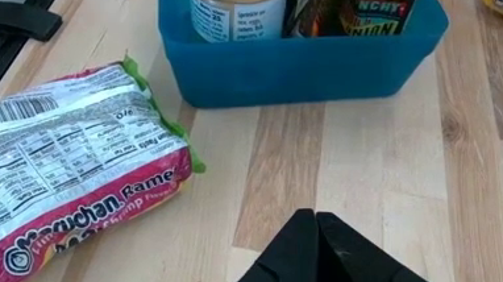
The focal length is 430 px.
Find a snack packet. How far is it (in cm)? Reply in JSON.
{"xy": [58, 162], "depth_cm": 22.2}
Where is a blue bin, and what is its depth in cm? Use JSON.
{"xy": [283, 70], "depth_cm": 27.7}
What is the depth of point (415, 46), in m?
0.277
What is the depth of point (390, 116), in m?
0.318
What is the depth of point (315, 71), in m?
0.284
